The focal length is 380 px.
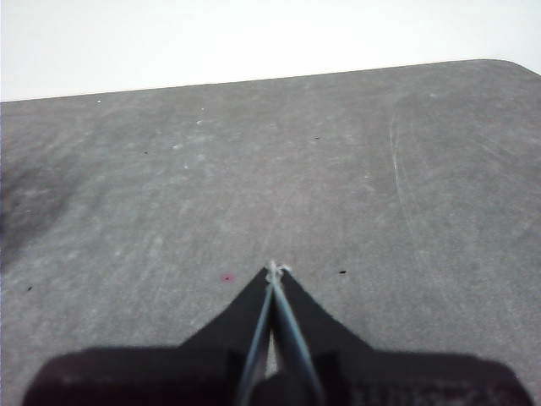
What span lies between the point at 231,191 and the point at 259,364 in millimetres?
304

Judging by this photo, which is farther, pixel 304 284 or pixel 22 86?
pixel 22 86

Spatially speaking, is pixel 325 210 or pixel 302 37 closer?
pixel 325 210

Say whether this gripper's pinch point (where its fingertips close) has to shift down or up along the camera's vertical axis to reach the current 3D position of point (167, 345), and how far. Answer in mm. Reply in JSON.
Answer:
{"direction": "down", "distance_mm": 67}

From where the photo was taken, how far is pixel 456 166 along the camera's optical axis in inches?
15.75

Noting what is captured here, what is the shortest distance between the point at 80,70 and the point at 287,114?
0.416 m

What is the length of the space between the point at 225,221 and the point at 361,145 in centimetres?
20.3

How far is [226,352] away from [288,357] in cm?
4.4

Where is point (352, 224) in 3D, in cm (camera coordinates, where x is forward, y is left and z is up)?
(33.4, -6.6, -2.0)

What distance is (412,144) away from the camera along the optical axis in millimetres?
451

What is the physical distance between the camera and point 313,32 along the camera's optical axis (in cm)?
67.2

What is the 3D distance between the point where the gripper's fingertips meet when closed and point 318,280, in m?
0.156

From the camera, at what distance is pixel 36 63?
2.278 feet

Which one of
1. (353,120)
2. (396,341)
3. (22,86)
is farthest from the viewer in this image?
(22,86)

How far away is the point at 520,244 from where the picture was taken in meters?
0.297

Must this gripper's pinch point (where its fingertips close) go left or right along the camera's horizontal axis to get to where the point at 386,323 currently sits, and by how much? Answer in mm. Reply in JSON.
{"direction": "right", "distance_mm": 71}

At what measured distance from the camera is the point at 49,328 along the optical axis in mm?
266

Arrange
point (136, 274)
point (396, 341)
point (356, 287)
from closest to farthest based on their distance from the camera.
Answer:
point (396, 341) < point (356, 287) < point (136, 274)

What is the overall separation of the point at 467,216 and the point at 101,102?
2.045 feet

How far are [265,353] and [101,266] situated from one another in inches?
9.75

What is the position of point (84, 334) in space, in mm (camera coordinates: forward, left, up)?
(259, 130, -90)

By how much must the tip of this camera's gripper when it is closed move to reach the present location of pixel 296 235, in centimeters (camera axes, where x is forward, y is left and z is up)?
(19.4, -1.7, -0.3)

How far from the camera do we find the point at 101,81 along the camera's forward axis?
0.714 m

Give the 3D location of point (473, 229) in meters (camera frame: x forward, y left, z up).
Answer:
(0.315, -0.162, -0.023)

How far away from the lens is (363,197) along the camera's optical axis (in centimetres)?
36.8

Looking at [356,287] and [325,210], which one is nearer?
[356,287]

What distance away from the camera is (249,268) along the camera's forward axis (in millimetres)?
300
